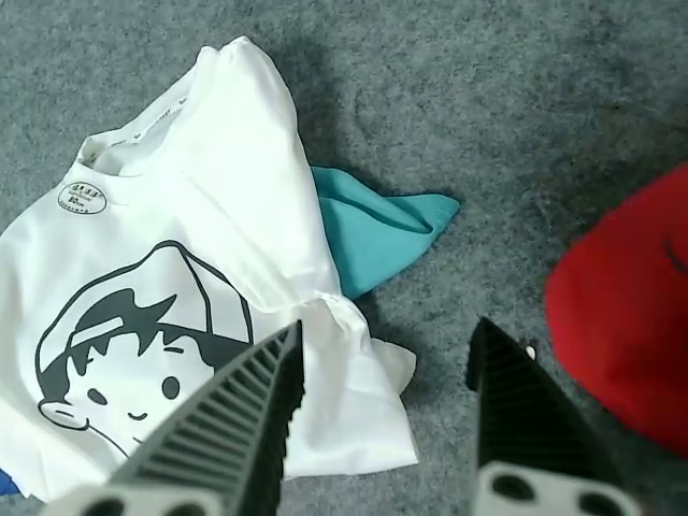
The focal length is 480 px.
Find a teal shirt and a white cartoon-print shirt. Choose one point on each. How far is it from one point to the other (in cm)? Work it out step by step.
Teal shirt: at (376, 230), depth ≈ 26.7 cm
White cartoon-print shirt: at (162, 270), depth ≈ 26.5 cm
Gap across the image ≈ 11.9 cm
Depth gap = 26.7 − 26.5 = 0.2 cm
Total distance = √(gap across the image² + depth gap²) = √(11.9² + 0.2²) = 11.9 cm
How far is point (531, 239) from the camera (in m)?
0.261
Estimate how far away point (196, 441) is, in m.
0.088
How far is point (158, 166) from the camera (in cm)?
28.4
